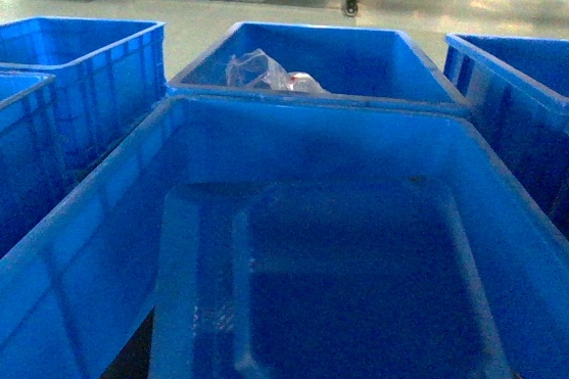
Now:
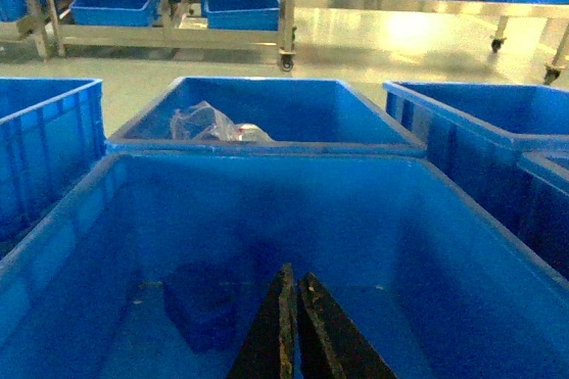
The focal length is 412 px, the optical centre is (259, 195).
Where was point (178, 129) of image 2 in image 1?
[233, 75]
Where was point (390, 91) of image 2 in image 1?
[451, 44]
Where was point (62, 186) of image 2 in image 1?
[126, 124]
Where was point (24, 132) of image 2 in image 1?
[95, 72]
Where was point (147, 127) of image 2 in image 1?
[204, 72]
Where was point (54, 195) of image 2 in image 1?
[119, 131]
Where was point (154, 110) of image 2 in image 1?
[212, 56]
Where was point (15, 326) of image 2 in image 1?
[93, 233]
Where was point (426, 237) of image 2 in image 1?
[455, 193]
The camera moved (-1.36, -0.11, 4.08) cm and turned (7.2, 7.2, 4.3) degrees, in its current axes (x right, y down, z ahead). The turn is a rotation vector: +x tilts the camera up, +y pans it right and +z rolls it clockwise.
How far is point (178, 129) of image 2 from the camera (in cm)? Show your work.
Same point in image 1: (233, 75)
Lens distortion: small
Without the rotation = (233, 75) rotated by (-7.2, -7.2, -4.3) degrees = (175, 132)
Parallax in x = 175 - 178 = -3 px, too small to triangulate
Depth ~ 68.6 cm
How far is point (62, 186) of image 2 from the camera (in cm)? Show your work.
Same point in image 1: (126, 124)
Lens distortion: small
Without the rotation = (126, 124) rotated by (-7.2, -7.2, -4.3) degrees = (65, 187)
Parallax in x = 65 - 62 = 3 px, too small to triangulate
Depth ~ 70.0 cm
